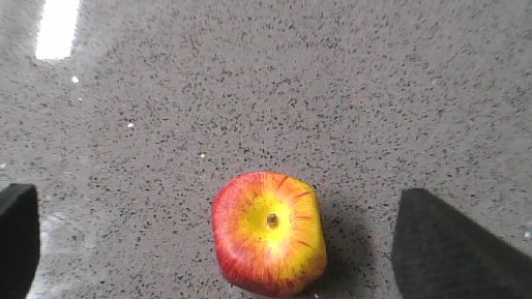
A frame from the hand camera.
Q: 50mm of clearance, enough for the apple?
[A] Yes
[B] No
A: [B]
